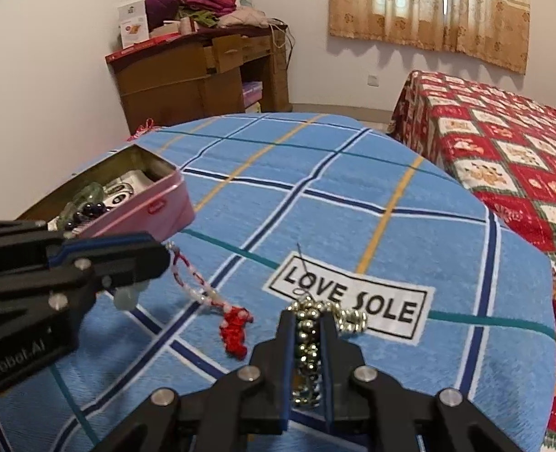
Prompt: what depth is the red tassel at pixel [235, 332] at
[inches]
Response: Its depth is about 5.6 inches.

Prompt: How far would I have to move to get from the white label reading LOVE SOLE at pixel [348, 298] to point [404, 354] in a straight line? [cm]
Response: About 4.9 centimetres.

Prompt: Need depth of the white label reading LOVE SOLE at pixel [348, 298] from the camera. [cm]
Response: I'd estimate 15.6 centimetres.

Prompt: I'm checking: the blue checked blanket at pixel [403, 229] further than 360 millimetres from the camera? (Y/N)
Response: N.

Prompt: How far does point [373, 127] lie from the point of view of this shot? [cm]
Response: Its depth is about 198.6 centimetres.

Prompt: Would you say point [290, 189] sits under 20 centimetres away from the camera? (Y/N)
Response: N.

